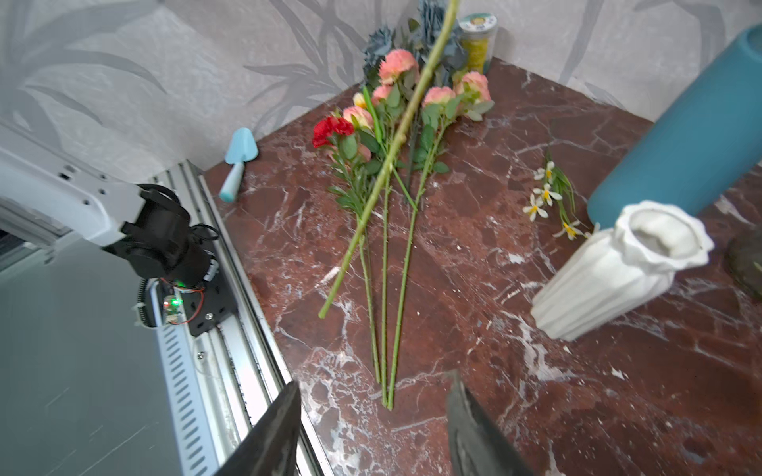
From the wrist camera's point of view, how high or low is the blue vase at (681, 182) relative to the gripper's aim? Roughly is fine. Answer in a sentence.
Seen from the wrist camera, the blue vase at (681, 182) sits off the gripper axis vertically, at 14 millimetres up.

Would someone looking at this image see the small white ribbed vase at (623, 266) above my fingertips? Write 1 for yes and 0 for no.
1.

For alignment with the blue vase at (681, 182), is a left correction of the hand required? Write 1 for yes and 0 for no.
0

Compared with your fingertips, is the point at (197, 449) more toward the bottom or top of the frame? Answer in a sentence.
The point at (197, 449) is nearer the bottom of the frame than the fingertips.

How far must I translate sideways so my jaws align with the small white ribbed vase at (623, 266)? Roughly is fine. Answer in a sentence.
The left-right offset of the small white ribbed vase at (623, 266) with respect to the end effector is 187 millimetres to the right.

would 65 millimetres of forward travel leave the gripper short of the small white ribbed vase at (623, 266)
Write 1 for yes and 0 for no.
1

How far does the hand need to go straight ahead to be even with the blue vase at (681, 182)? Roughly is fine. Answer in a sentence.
Along the gripper's pointing direction, the blue vase at (681, 182) lies ahead of the fingertips by 214 millimetres.

